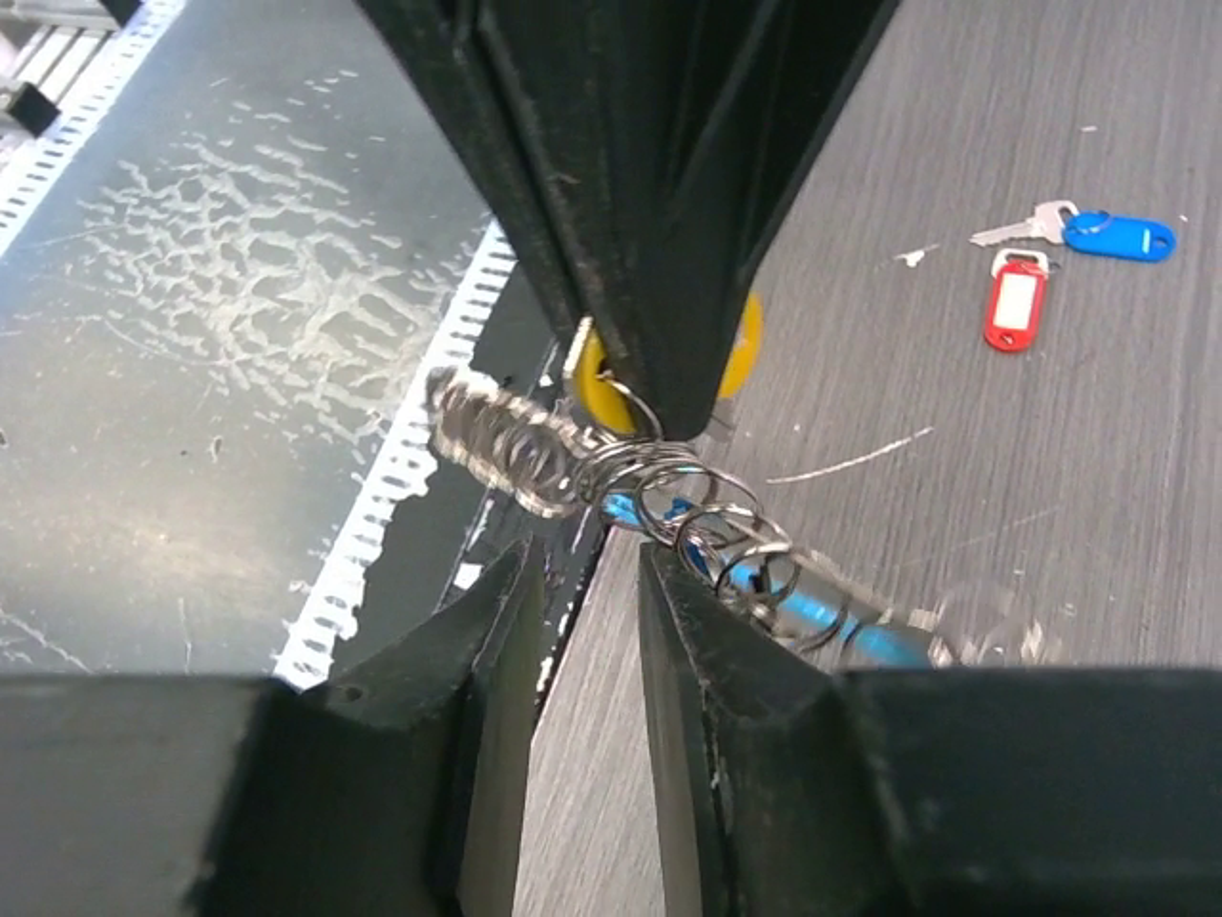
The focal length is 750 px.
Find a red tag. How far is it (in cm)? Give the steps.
Position in the image: (1012, 323)
Edge pixels: (989, 301), (1040, 311)
Size in pixels = sqrt((1040 - 989)**2 + (311 - 301)**2) = 52 px
Actual size ~ 2.3 cm
Distance = focal length * actual size / size in pixels = 750 * 2.3 / 52 = 33.2 cm
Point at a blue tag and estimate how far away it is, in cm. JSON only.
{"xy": [1093, 234], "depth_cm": 36.5}
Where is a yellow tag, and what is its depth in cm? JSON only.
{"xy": [600, 400], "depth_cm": 11.4}
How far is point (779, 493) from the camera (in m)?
0.347
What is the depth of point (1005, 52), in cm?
42.1
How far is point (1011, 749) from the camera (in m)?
0.033
